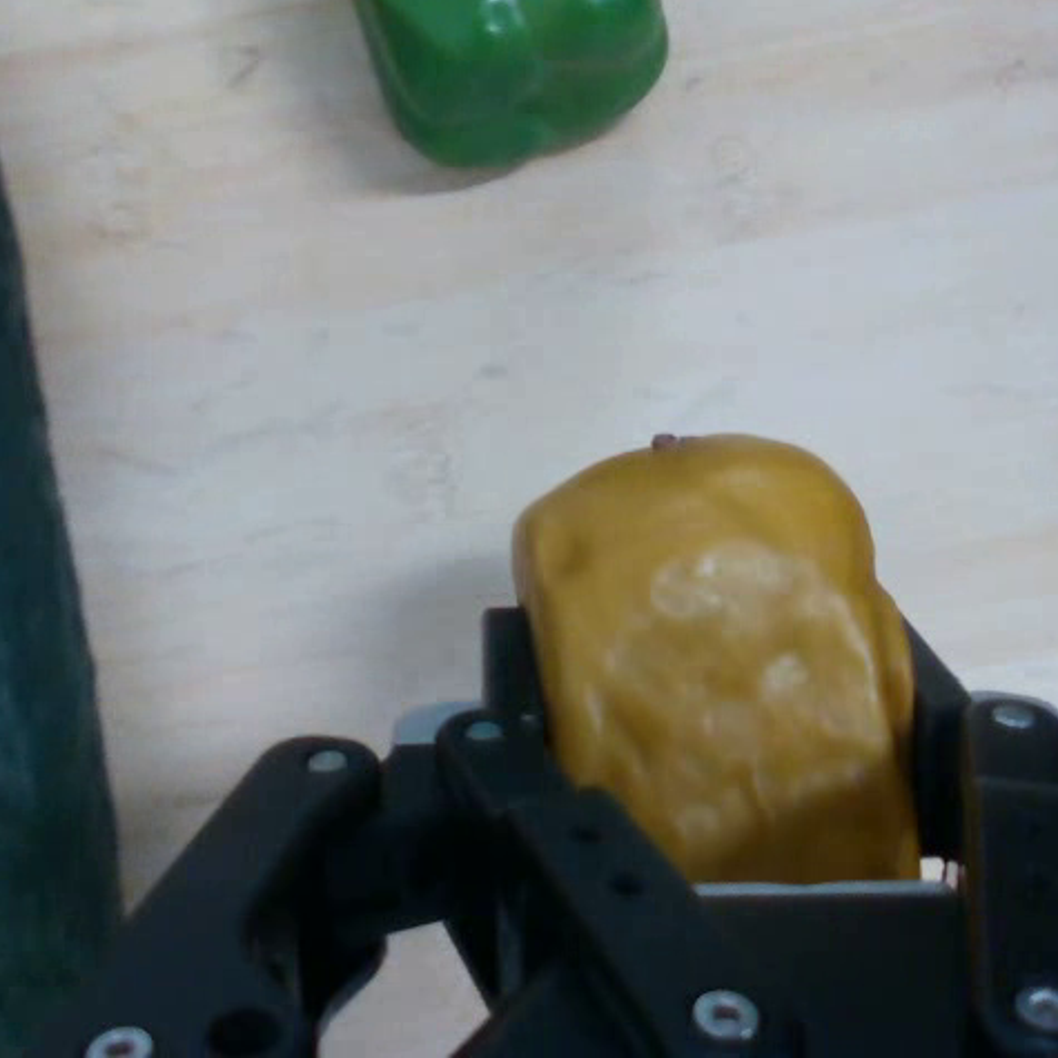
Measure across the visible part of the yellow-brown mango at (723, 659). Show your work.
Actual size ≈ 4.5 cm
Edge pixels: (539, 667), (908, 653)
Apparent size = √((908 − 539)² + (667 − 653)²) = 369 px
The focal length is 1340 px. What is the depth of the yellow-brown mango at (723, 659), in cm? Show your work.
Depth = focal length × actual size / apparent size = 1340 × 4.5 / 369 = 16.3 cm
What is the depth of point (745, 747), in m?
0.16
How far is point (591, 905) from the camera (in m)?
0.10
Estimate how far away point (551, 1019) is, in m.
0.10
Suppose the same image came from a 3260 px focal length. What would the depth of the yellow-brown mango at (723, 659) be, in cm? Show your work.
Depth = focal length × actual size / apparent size = 3260 × 4.5 / 369 = 39.8 cm
